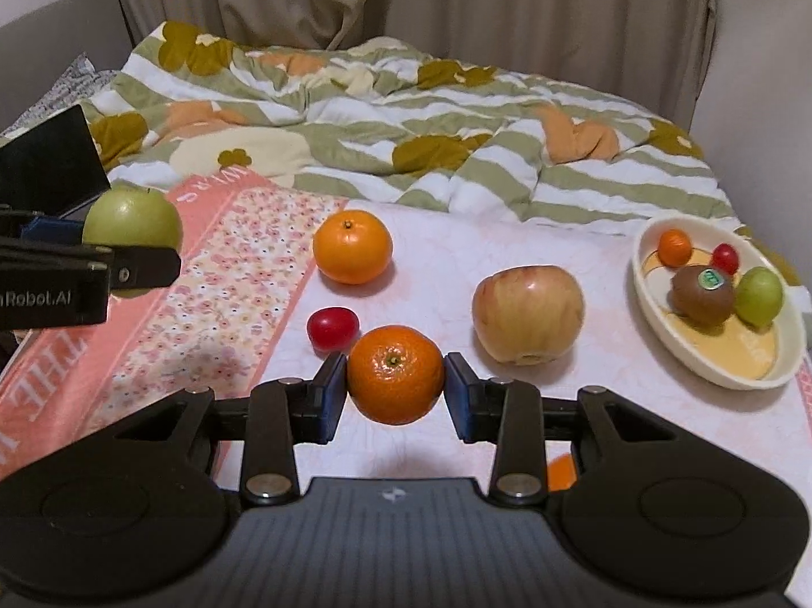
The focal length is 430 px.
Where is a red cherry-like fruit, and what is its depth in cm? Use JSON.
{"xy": [334, 328], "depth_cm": 27.2}
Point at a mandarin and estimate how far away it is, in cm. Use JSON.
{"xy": [394, 364], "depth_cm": 12.8}
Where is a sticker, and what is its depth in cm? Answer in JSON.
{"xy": [708, 279], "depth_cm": 27.2}
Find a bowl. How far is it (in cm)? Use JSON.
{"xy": [705, 236], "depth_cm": 34.9}
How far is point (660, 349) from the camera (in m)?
0.282
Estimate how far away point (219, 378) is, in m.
0.263
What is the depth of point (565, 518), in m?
0.048
